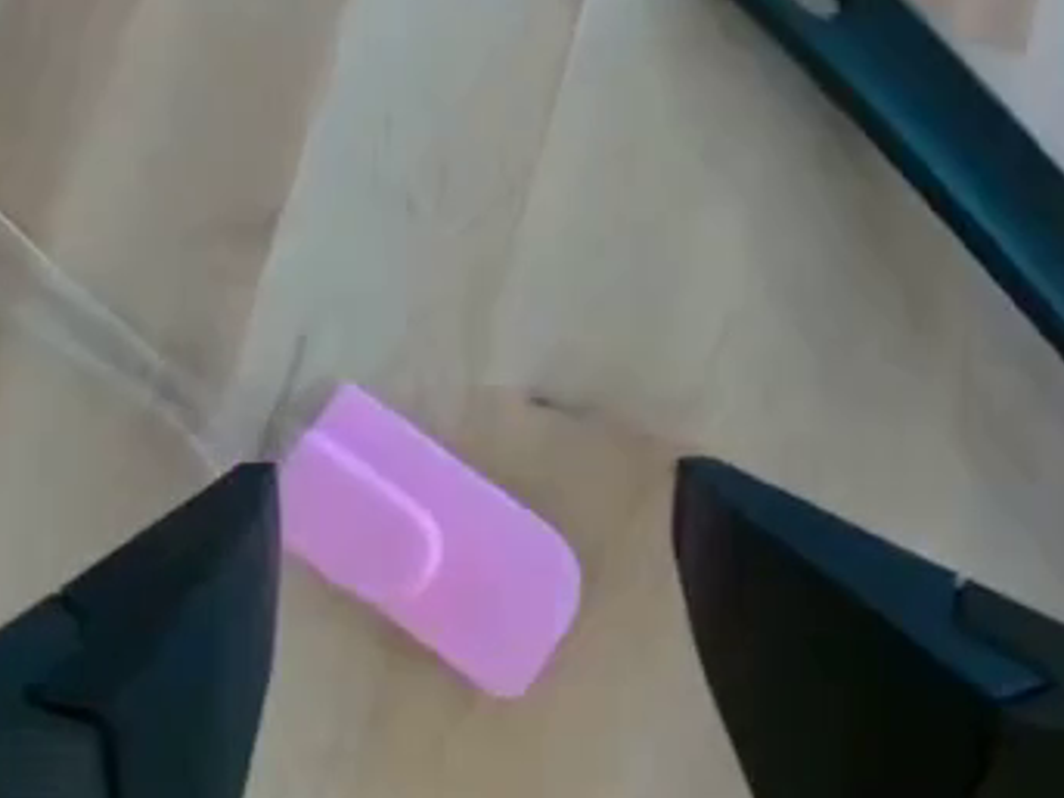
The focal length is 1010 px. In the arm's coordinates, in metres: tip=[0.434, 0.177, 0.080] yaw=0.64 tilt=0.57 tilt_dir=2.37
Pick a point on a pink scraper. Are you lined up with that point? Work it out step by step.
Pink scraper: pixel (435, 544)
Going straight down, the gripper lands at: (505, 529)
Offset right in the image: about -0.012 m
Offset up in the image: about -0.003 m
Image right, in the arm's axes = (cos(yaw), sin(yaw)) = (cos(0.64), sin(0.64)) = (0.802, 0.597)
Image up, in the arm's axes = (-sin(yaw), cos(yaw)) = (-0.597, 0.802)
Move = offset right * image right + offset up * image up = -0.012 * (0.802, 0.597) + (-0.003) * (-0.597, 0.802) = (-0.008, -0.010) m
Target = tip + move = (0.434, 0.177) + (-0.008, -0.010) = (0.426, 0.167) m
Distance to move = sqrt((-0.008)^2 + (-0.010)^2) = 0.013 m
Lined up (within 0.02 m)? 0.013 < 0.02, so yes
